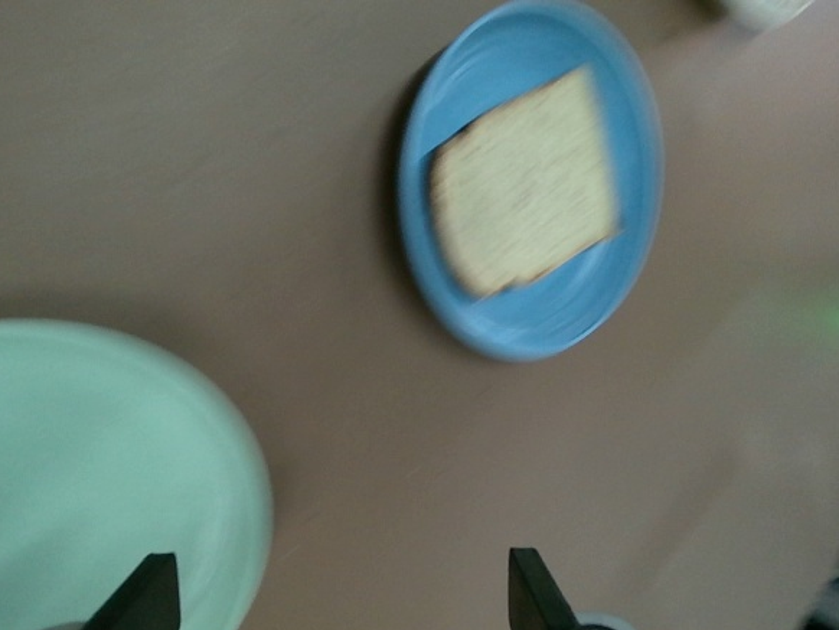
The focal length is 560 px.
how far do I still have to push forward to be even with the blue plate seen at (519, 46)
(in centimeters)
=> approx. 17.7 centimeters
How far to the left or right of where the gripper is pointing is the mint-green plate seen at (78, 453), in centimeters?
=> 12.1 centimeters left
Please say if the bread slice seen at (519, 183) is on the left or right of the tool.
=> right
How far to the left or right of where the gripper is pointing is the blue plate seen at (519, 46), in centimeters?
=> 8.9 centimeters right
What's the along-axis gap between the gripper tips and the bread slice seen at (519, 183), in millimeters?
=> approx. 167 millimeters
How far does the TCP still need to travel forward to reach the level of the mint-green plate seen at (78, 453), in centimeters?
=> approx. 7.7 centimeters
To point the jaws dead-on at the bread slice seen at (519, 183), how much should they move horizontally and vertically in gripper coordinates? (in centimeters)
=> 8.8 centimeters right, then 14.4 centimeters up
